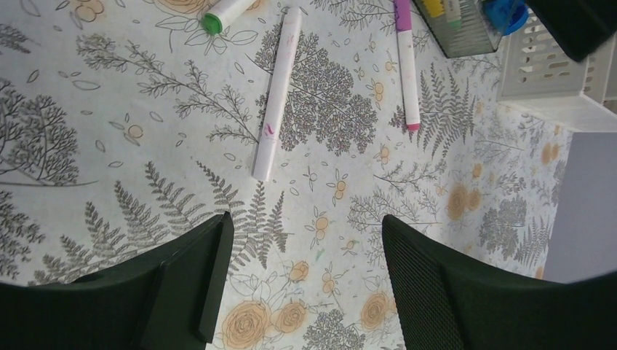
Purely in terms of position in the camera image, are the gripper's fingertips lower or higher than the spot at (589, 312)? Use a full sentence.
In the camera image, the gripper's fingertips appear higher than the spot at (589, 312).
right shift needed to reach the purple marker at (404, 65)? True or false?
True.
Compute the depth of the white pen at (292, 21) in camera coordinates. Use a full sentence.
The estimated depth of the white pen at (292, 21) from the camera is 22 cm.
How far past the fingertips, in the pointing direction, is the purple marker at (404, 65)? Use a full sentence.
The forward distance from the fingertips along the gripper's axis to the purple marker at (404, 65) is 19 cm.
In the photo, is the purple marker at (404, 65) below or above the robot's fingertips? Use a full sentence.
In the photo, the purple marker at (404, 65) is above the robot's fingertips.
